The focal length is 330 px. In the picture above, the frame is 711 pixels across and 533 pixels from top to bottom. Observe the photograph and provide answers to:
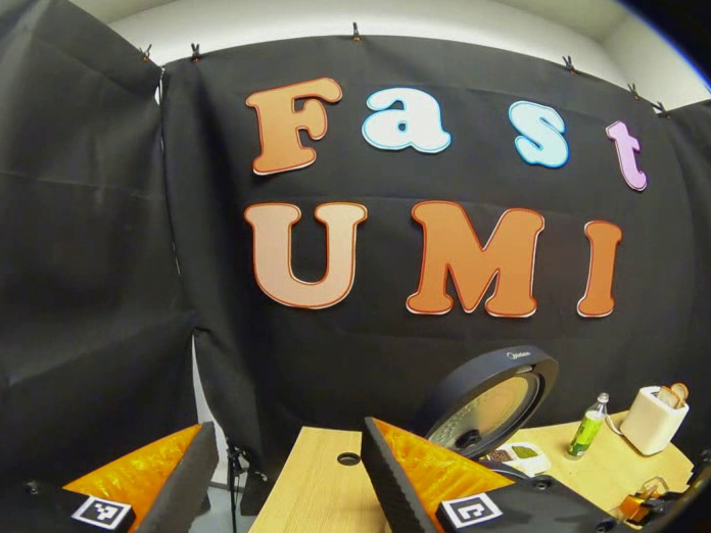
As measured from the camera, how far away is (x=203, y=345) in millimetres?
921

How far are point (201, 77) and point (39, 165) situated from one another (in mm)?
700

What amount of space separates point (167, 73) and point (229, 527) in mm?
1926

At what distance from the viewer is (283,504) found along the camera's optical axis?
47.4cm

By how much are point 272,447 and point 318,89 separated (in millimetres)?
1389

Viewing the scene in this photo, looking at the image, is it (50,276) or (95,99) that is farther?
(95,99)

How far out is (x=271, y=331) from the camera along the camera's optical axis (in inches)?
36.58

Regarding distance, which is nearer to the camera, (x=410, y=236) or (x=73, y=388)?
(x=73, y=388)

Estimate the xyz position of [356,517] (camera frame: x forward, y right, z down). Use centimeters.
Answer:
(45.2, 3.8, 53.8)

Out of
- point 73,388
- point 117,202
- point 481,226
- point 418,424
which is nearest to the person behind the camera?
point 418,424

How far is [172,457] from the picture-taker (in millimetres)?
91

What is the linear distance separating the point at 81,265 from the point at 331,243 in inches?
23.62

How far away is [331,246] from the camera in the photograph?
84.0 cm

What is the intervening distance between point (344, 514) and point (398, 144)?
0.970 metres

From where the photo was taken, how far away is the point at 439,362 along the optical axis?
837mm

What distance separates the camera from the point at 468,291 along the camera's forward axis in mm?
807

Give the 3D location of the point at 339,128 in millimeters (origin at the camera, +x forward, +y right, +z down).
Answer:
(815, -25, -426)

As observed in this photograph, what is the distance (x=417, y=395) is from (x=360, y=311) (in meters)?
0.326

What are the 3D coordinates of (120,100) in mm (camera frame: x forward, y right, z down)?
(606, -597, -541)

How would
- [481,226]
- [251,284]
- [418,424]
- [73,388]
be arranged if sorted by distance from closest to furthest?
1. [418,424]
2. [73,388]
3. [481,226]
4. [251,284]

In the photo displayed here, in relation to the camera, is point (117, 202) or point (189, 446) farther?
point (117, 202)

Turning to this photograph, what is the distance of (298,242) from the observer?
85.3cm

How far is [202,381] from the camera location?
3.007ft
